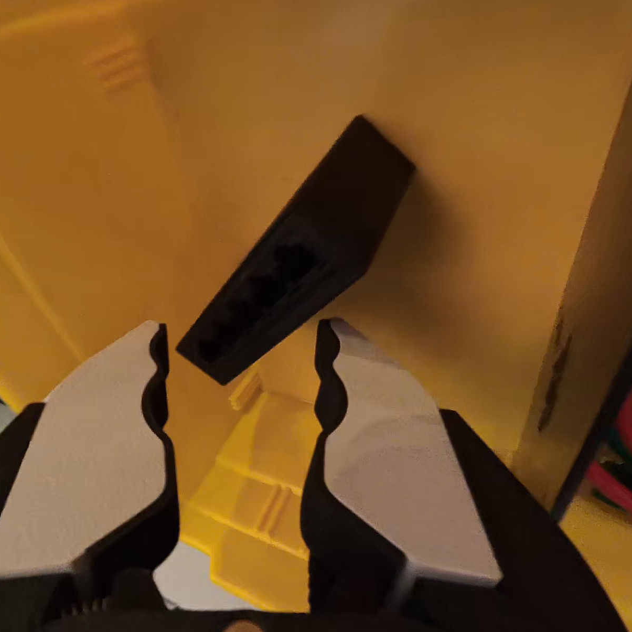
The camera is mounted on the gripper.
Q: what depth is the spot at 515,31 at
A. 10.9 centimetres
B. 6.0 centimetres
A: A. 10.9 centimetres
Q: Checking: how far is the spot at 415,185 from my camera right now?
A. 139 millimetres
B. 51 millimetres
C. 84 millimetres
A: A. 139 millimetres
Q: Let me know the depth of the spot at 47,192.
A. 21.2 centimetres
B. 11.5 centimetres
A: B. 11.5 centimetres
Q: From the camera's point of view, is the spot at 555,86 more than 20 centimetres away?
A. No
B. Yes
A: A. No
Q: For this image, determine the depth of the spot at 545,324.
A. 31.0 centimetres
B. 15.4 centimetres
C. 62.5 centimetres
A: B. 15.4 centimetres
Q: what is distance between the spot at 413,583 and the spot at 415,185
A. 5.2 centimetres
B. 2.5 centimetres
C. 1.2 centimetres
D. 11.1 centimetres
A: D. 11.1 centimetres
